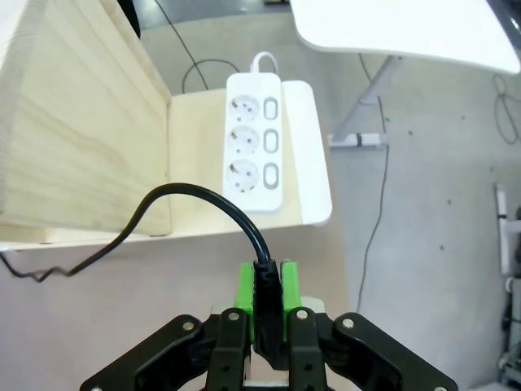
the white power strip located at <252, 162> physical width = 6.7 centimetres
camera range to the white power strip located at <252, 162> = 33.2 centimetres
